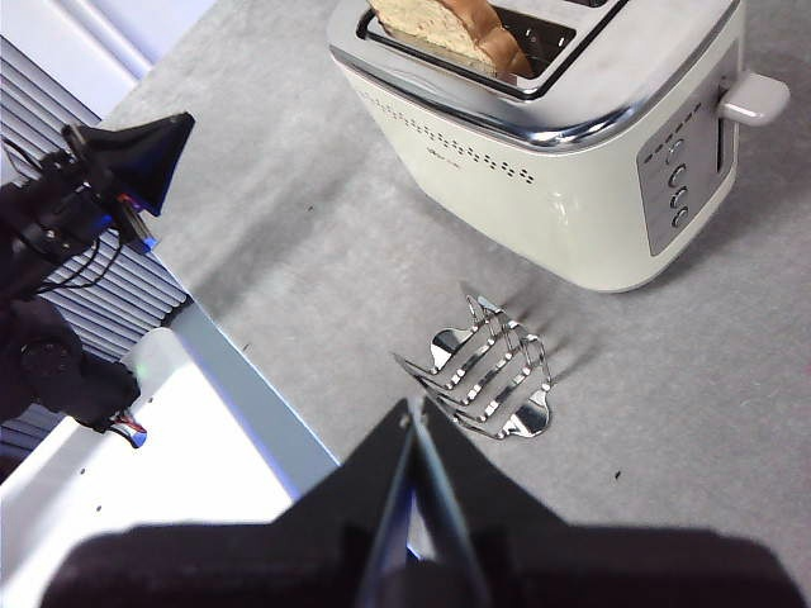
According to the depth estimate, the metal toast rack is 42.5 centimetres from the camera.
